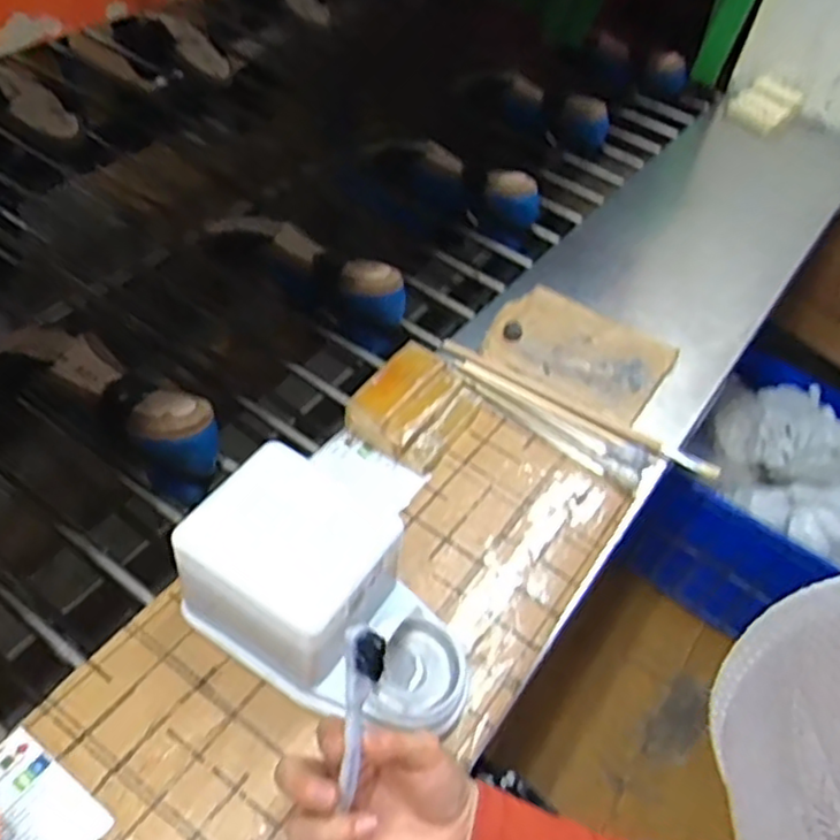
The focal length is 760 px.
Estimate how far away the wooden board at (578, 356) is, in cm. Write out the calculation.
Edges: (499, 310), (654, 393)
Actual size ≈ 17.3 cm
Size in pixels = √((654 - 499)² + (393 - 310)²) = 176 px
Distance = focal length · actual size / size in pixels = 760 · 17.3 / 176 = 74.7 cm
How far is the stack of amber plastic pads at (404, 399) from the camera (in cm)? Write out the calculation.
Edges: (449, 362), (377, 450)
Actual size ≈ 9.7 cm
Size in pixels = √((449 - 377)² + (450 - 362)²) = 114 px
Distance = focal length · actual size / size in pixels = 760 · 9.7 / 114 = 64.7 cm
